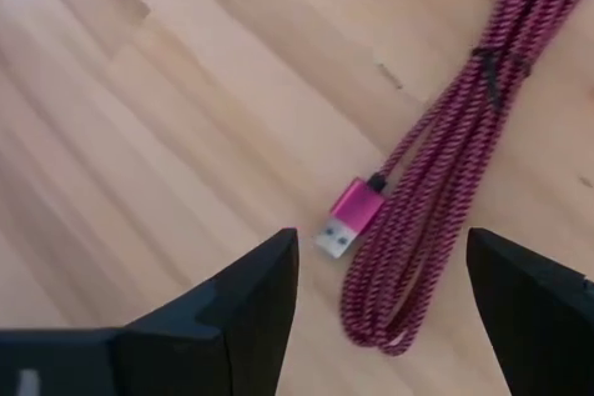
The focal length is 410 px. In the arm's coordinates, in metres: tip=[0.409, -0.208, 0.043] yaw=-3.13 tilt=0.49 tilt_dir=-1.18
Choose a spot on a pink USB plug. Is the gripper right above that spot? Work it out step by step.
Pink USB plug: at (357, 206)
Where the gripper would land: (399, 235)
Gap right in the picture: about -0.015 m
Gap up in the picture: about 0.009 m
Picture right, in the arm's axes = (cos(yaw), sin(yaw)) = (cos(-3.13), sin(-3.13)) = (-1.000, -0.012)
Picture up, in the arm's axes = (-sin(yaw), cos(yaw)) = (0.012, -1.000)
Move = gap right * picture right + gap up * picture up = -0.015 * (-1.000, -0.012) + 0.009 * (0.012, -1.000) = (0.015, -0.009) m
New position = tip + move = (0.409, -0.208) + (0.015, -0.009) = (0.424, -0.217) m
Distance to move = sqrt(0.015^2 + (-0.009)^2) = 0.017 m
Lined up (within 0.02 m)? 0.017 < 0.02, so yes
